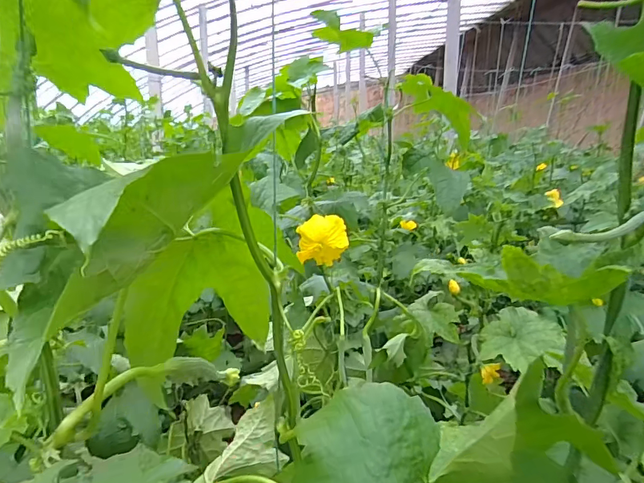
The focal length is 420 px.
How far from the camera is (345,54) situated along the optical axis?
765mm

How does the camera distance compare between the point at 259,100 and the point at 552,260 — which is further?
the point at 259,100

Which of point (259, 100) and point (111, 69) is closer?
point (111, 69)

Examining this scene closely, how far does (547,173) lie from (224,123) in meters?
2.778

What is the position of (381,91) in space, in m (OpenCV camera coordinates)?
(0.111, -0.278, 0.782)

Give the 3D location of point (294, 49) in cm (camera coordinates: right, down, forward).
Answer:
(-5.0, -34.9, 76.8)

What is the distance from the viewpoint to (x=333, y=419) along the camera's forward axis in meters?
0.231

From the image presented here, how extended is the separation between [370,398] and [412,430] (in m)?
0.028

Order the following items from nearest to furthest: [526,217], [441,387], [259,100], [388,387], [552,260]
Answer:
[388,387], [552,260], [259,100], [441,387], [526,217]

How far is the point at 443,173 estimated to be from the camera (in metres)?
0.771

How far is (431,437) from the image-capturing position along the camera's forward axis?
0.764 ft

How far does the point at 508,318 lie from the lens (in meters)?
0.865

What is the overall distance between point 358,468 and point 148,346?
0.234 m

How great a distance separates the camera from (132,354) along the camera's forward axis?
36.1 cm

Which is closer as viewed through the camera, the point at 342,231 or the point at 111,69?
the point at 111,69

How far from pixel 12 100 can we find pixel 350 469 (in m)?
0.272

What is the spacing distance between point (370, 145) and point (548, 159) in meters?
2.155

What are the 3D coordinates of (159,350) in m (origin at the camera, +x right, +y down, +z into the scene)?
(-0.146, 0.098, 0.380)

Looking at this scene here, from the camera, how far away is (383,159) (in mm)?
843

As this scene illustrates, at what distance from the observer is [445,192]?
77.1cm

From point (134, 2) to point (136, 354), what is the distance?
10.74 inches

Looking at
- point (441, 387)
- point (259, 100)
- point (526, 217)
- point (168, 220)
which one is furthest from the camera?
point (526, 217)

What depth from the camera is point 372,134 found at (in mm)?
824
